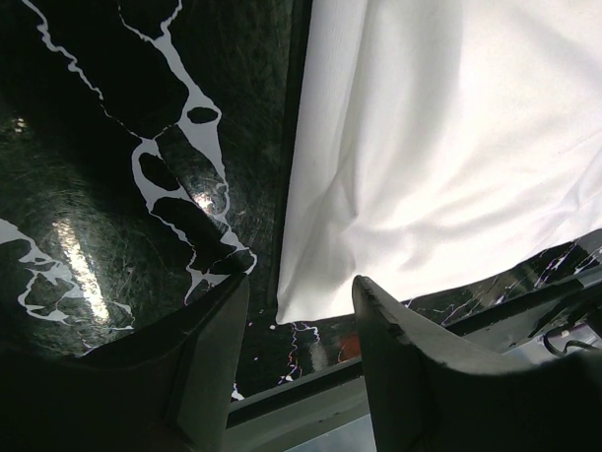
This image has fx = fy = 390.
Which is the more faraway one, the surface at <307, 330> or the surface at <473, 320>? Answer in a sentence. Depth comparison of the surface at <307, 330> and the surface at <473, 320>: the farther is the surface at <473, 320>.
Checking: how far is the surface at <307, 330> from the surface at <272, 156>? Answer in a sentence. The surface at <307, 330> and the surface at <272, 156> sit about 12.3cm from each other.
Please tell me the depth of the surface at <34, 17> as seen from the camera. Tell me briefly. The surface at <34, 17> sits 6.9cm from the camera.
